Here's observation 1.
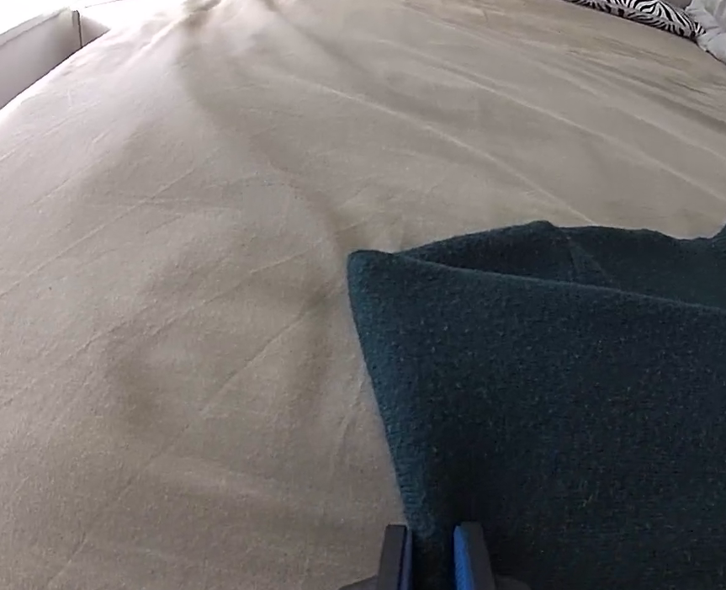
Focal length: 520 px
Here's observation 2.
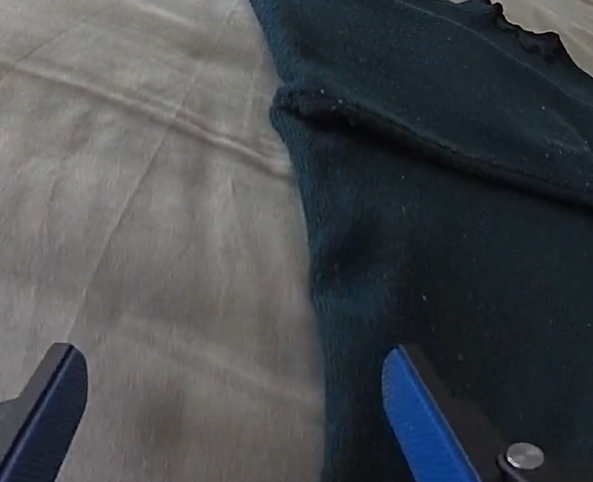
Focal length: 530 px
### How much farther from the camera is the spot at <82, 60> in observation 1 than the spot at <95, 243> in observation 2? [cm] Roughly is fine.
27 cm

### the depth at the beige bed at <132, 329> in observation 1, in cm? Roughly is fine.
17 cm

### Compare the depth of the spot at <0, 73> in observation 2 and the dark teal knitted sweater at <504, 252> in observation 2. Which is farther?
the dark teal knitted sweater at <504, 252> in observation 2

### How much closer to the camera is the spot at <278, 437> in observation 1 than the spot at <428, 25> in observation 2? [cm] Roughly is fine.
17 cm

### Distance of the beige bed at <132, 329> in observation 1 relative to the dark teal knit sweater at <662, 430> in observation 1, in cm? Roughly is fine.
18 cm

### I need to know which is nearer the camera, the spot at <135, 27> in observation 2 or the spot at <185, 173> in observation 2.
the spot at <185, 173> in observation 2

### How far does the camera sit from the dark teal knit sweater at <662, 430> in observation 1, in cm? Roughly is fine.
13 cm

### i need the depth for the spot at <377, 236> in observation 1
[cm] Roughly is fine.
21 cm

